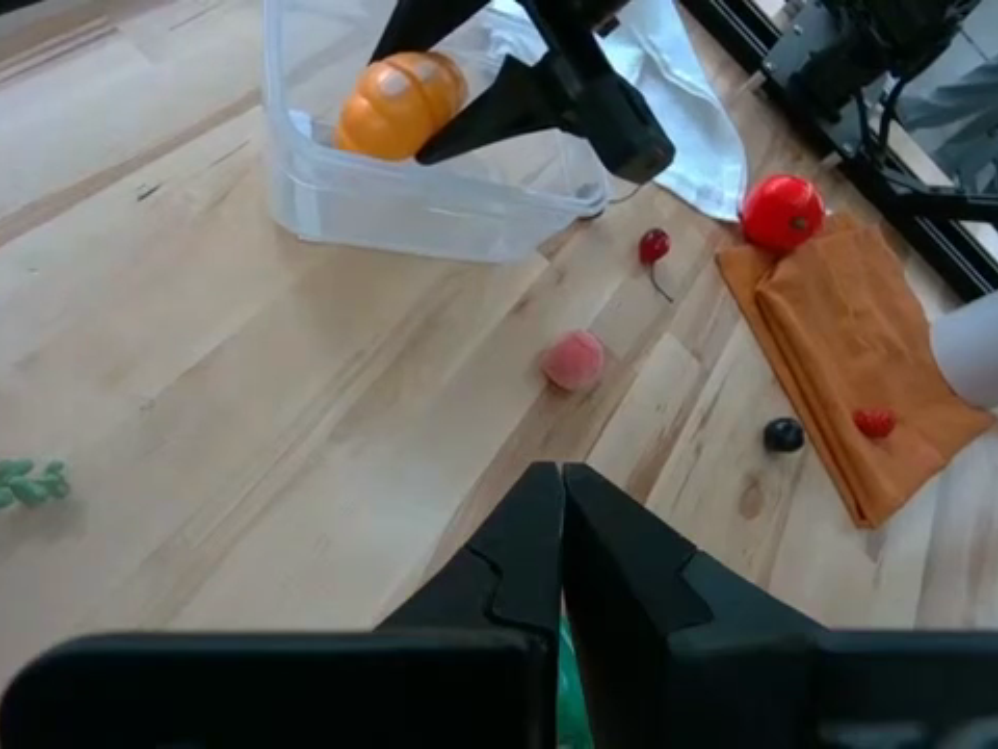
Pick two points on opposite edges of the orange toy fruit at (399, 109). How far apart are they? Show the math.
Actual size ≈ 4.1 cm
Edge pixels: (363, 73), (428, 138)
Size in pixels = √((428 − 363)² + (138 − 73)²) = 92 px
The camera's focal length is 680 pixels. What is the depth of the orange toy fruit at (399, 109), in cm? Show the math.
Depth = focal length × actual size / size in pixels = 680 × 4.1 / 92 = 30.3 cm
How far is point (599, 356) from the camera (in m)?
0.385
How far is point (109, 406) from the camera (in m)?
0.277
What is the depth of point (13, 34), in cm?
31.6
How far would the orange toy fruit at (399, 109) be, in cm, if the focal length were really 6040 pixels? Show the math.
Depth = focal length × actual size / size in pixels = 6040 × 4.1 / 92 = 269.2 cm
